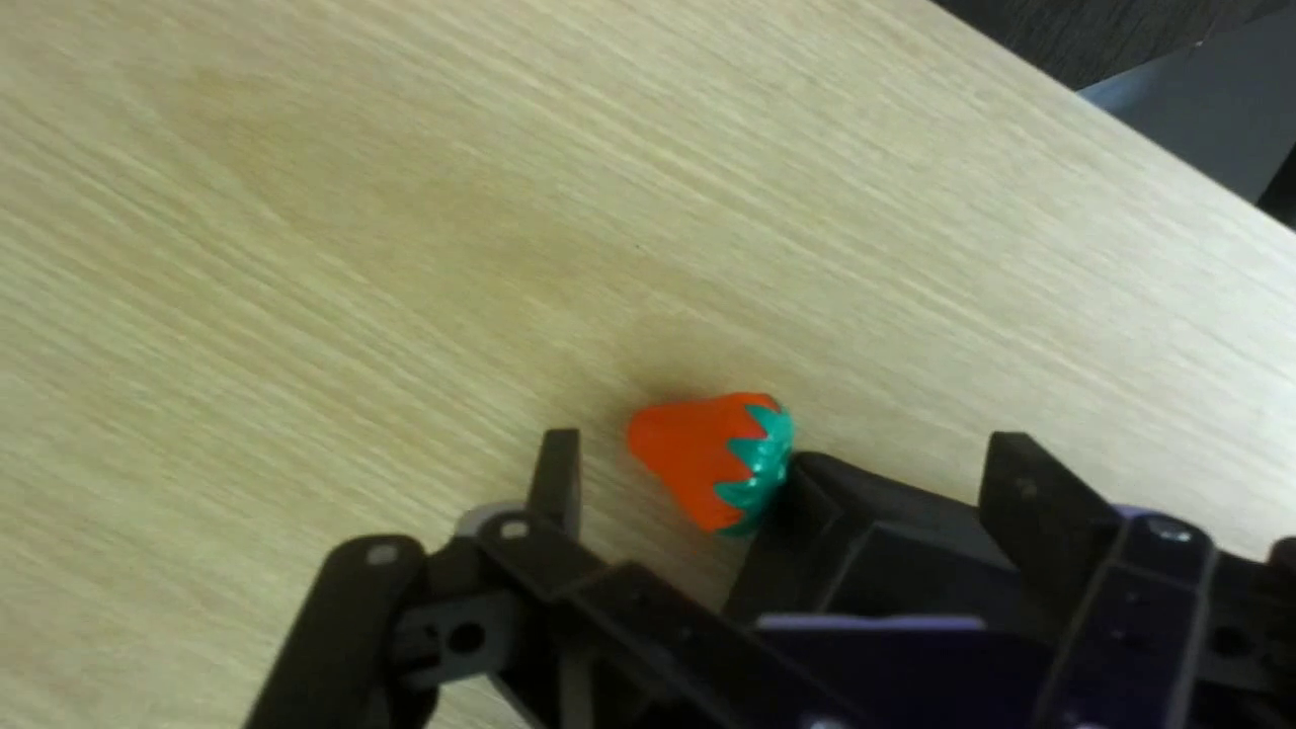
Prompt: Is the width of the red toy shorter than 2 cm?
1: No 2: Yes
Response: 1

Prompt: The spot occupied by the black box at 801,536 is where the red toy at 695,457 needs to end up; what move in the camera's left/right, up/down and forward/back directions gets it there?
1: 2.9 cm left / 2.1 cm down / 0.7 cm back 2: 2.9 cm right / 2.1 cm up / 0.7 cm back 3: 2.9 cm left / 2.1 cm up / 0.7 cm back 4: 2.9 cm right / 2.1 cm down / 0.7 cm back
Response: 4

